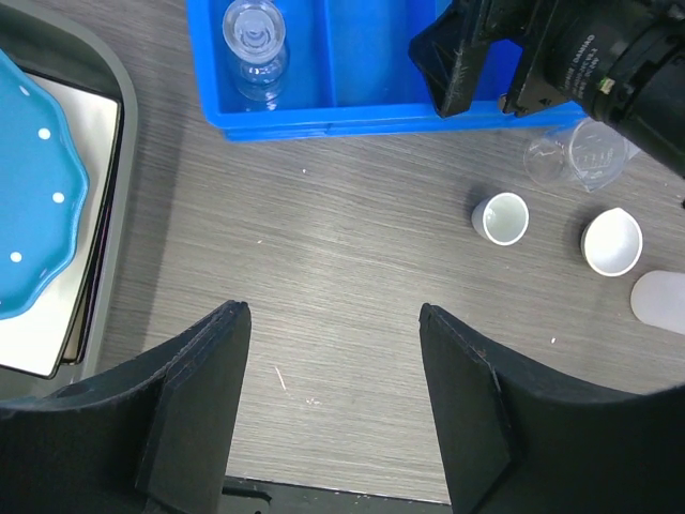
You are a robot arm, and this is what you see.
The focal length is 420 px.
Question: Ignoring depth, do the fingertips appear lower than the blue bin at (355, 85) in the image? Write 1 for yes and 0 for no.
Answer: 1

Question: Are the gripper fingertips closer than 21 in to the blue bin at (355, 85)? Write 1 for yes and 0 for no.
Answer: 1

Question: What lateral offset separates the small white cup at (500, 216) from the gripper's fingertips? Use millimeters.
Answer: right: 149 mm

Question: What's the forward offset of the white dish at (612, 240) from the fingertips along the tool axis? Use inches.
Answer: roughly 7.8 in

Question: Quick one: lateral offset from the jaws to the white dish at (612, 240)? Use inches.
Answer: right: 10.9 in

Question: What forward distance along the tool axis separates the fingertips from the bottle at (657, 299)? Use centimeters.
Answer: roughly 14.9 cm

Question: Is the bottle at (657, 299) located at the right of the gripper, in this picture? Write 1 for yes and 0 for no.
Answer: 1

